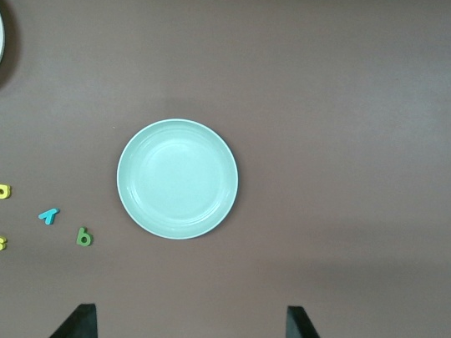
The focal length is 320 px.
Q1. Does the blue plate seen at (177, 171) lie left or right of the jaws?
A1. Left.

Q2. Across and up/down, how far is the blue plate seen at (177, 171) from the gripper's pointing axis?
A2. Left: 0.05 meters and up: 0.06 meters.

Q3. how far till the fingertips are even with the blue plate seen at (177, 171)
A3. About 0.39 meters.

